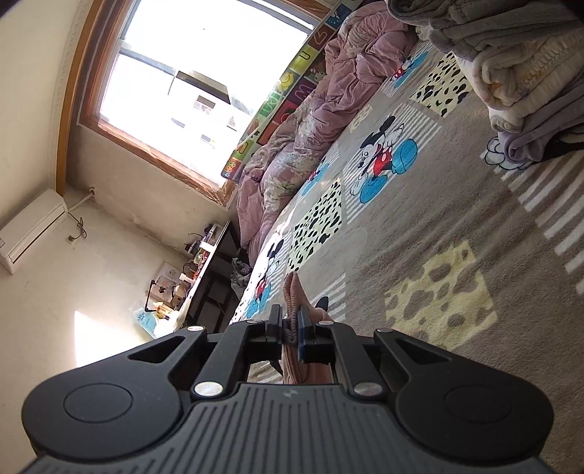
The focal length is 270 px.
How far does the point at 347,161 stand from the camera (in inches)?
33.47

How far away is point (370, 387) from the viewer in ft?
0.190

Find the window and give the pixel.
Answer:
[204,77]

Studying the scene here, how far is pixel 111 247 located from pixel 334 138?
2.001 metres

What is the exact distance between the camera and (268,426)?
0.152 ft

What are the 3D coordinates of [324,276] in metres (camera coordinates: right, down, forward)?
(0.075, 0.062, 0.562)

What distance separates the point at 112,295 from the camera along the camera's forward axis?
1.766 meters

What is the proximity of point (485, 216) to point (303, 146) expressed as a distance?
1137 millimetres

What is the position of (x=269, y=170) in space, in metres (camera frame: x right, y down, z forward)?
(-0.105, -0.416, 1.448)

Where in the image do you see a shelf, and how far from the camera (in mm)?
[204, 263], 1866 mm

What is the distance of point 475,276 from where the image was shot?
0.774 feet

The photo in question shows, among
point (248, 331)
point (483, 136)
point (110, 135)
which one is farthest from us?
point (110, 135)

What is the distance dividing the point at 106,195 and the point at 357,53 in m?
2.320

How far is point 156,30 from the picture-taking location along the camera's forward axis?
1.258 m

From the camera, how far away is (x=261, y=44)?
4.336 ft

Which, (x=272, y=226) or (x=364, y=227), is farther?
(x=272, y=226)

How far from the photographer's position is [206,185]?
1.916 meters

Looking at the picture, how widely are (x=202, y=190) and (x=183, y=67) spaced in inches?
36.65

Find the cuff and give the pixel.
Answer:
(292, 303)

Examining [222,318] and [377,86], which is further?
[222,318]
